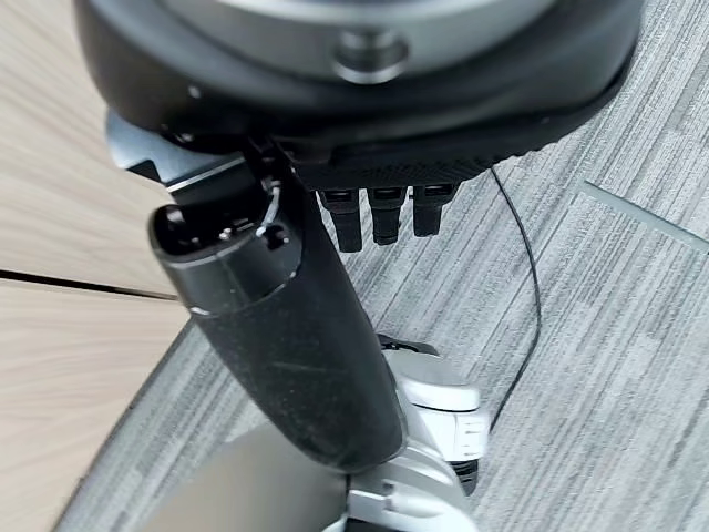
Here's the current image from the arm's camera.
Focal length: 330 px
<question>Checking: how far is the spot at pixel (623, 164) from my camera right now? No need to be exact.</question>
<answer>560 mm</answer>
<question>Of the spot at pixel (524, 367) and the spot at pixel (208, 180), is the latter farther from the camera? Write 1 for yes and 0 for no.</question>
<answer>0</answer>
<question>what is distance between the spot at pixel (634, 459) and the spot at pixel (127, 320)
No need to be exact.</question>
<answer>795 mm</answer>
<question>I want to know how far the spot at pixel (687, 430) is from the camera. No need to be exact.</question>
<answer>504 mm</answer>
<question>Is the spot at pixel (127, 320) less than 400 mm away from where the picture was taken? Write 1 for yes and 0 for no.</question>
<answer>0</answer>
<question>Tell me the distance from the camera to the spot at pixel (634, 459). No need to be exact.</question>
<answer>511 mm</answer>
